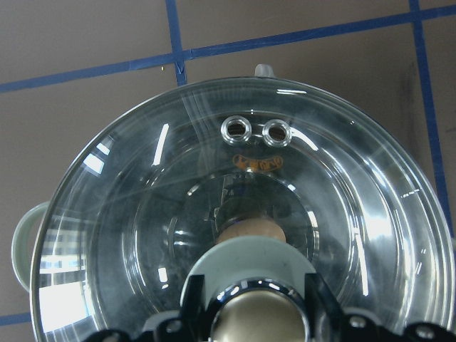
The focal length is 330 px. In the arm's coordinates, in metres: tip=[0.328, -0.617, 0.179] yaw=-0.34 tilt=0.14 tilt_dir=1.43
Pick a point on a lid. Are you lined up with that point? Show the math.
Lid: pixel (229, 140)
Spot straight below the gripper: (254, 292)
Gap right in the picture ≈ -0.014 m
Gap up in the picture ≈ 0.084 m
Picture right, in the arm's axes = (cos(yaw), sin(yaw)) = (cos(-0.34), sin(-0.34)) = (0.943, -0.333)
Picture up, in the arm's axes = (-sin(yaw), cos(yaw)) = (0.333, 0.943)
Move = gap right × picture right + gap up × picture up = -0.014 × (0.943, -0.333) + 0.084 × (0.333, 0.943) = (0.015, 0.084) m
Target = tip + move = (0.328, -0.617) + (0.015, 0.084) = (0.343, -0.533) m
Length of the move = √(0.015² + 0.084²) = 0.085 m
Lined up (within 0.02 m)? 0.085 ≥ 0.02, so no
